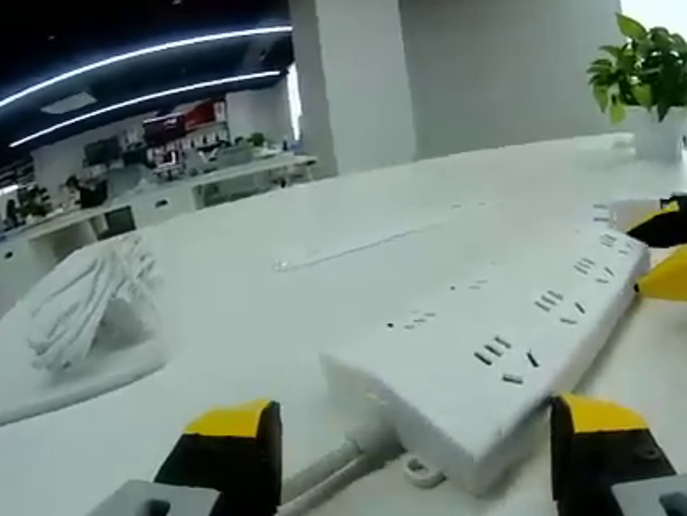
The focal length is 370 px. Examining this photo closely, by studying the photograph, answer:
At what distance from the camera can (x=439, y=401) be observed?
0.10 m

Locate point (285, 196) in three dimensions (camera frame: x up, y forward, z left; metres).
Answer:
(0.115, 0.701, 0.112)

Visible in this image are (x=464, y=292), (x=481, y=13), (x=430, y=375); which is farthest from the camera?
(x=481, y=13)

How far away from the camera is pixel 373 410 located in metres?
0.12

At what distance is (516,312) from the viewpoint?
13.1 centimetres

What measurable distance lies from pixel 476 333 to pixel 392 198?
413mm

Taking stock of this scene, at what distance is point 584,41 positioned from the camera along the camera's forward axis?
69.74 inches

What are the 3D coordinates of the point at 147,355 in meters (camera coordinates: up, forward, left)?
(-0.066, 0.219, 0.134)

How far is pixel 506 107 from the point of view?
8.657 feet

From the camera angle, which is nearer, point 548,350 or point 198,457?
point 198,457

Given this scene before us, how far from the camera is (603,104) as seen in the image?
76.1cm

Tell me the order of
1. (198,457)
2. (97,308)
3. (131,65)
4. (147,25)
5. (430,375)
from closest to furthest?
1. (198,457)
2. (430,375)
3. (97,308)
4. (147,25)
5. (131,65)

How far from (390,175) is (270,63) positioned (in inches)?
209.53

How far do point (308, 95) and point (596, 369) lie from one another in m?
3.07

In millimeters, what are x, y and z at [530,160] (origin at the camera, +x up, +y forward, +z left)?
(217, 727, -412)

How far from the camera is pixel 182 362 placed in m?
0.21

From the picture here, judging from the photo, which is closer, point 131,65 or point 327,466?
point 327,466

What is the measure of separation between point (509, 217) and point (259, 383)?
29.6cm

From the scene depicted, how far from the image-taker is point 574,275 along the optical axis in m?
0.15

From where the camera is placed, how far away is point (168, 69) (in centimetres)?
460.3

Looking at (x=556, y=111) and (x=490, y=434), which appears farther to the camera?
(x=556, y=111)

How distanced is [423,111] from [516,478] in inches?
155.78

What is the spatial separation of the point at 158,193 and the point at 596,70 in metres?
2.21
